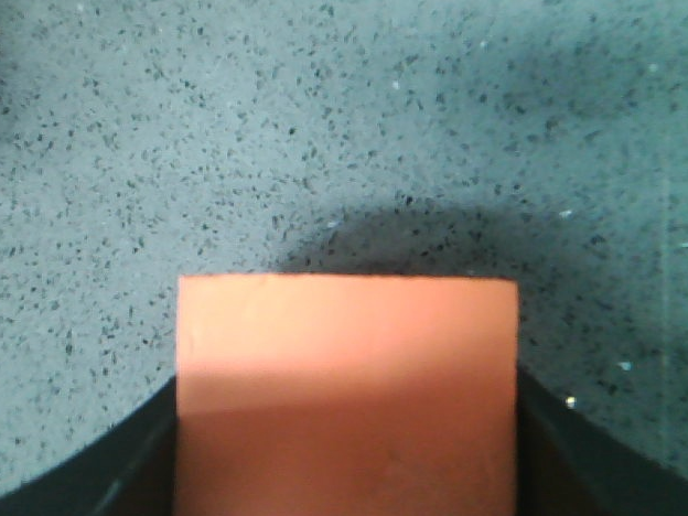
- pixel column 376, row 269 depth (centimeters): 16.4
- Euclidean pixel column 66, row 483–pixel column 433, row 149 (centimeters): 12.9
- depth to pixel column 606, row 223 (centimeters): 15.5
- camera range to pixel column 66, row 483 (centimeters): 6.8
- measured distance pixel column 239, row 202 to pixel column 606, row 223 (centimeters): 10.9
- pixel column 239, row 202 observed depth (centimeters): 17.2
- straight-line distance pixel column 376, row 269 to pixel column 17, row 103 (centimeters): 13.5
